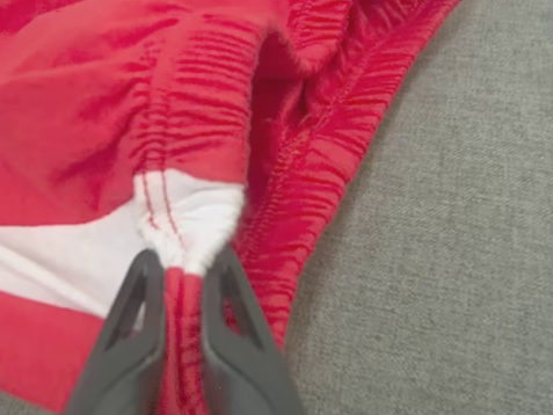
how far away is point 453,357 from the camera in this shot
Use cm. 13.3 centimetres.
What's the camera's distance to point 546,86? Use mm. 186 millimetres.
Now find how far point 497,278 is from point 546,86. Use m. 0.073 metres.
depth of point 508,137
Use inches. 6.8 inches.
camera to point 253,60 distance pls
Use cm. 12.6 centimetres.
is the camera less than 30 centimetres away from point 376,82 Yes.
